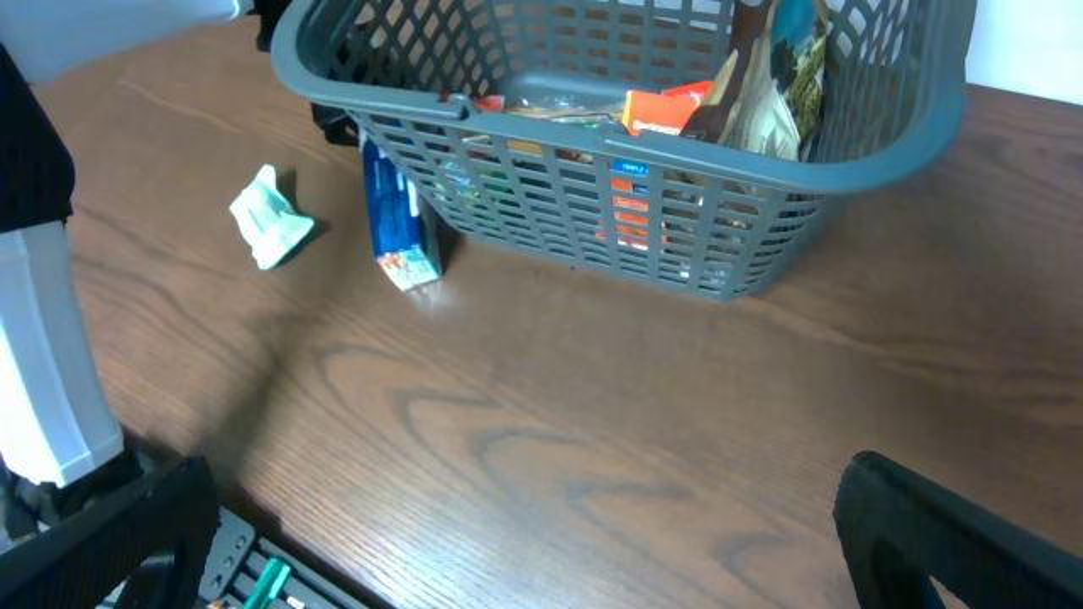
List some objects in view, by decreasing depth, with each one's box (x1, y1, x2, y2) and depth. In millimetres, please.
crumpled white tissue: [230, 164, 315, 271], 632 mm
blue snack package: [360, 137, 442, 291], 553 mm
orange package: [621, 81, 711, 137], 505 mm
orange package: [596, 196, 650, 250], 441 mm
gray plastic basket: [272, 0, 975, 299], 380 mm

